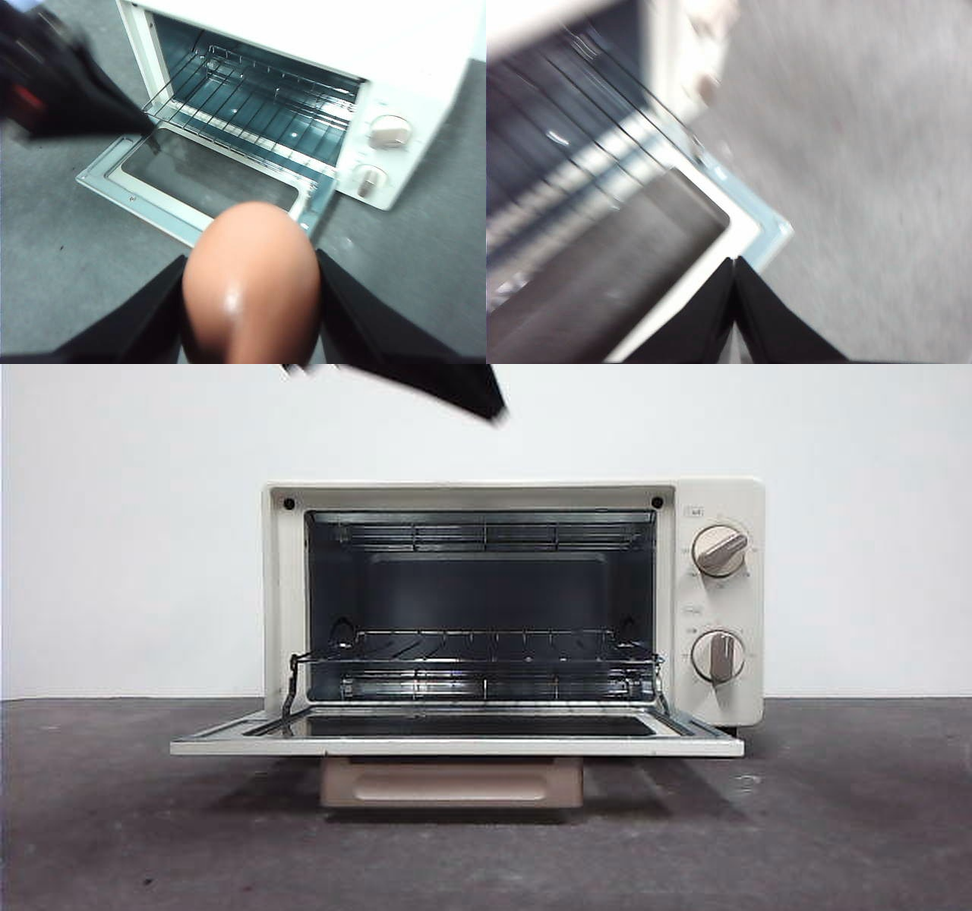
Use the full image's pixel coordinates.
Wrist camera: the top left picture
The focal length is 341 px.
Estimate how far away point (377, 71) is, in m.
0.292
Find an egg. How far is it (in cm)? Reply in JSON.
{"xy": [251, 284], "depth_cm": 8.7}
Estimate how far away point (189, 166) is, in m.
0.494
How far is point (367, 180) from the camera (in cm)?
37.5
